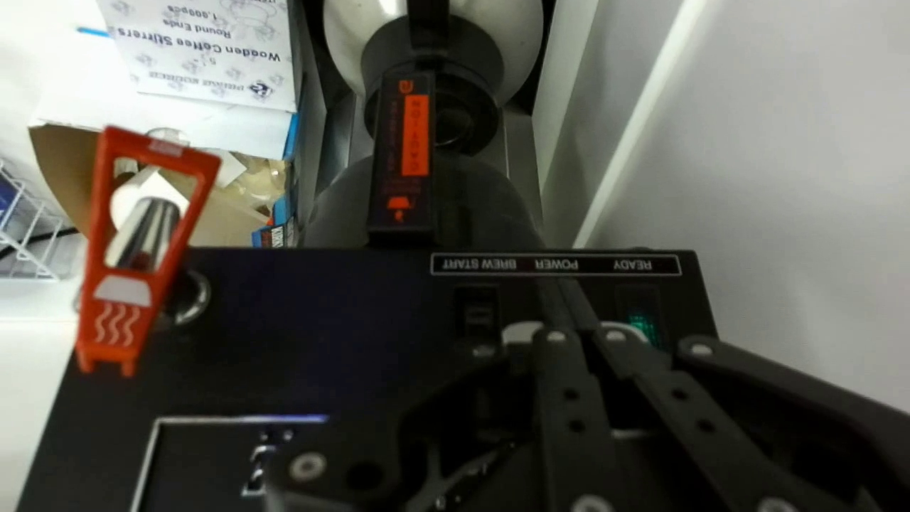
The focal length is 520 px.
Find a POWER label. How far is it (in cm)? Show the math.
Location: (556, 264)
Endpoints: (430, 264), (681, 265)
Span in the image = sqrt((681 - 430)^2 + (265 - 264)^2) = 251 px
Actual span: about 9.6 cm
Distance from the camera = focal length * actual span / span in the image = 520 * 9.6 / 251 = 19.9 cm
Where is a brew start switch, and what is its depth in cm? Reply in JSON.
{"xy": [477, 313], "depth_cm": 18.3}
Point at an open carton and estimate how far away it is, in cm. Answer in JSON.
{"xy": [65, 164], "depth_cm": 55.2}
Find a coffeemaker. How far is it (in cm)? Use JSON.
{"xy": [313, 334], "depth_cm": 17.6}
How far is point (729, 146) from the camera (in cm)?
29.4
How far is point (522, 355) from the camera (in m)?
0.13
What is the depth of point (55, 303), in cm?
79.8
